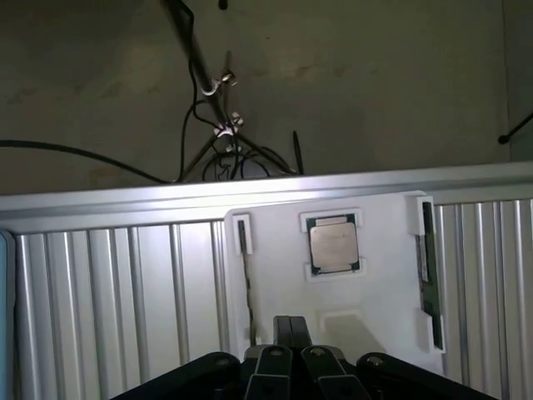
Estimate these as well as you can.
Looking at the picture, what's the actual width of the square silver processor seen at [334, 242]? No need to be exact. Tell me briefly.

Approximately 4 cm.

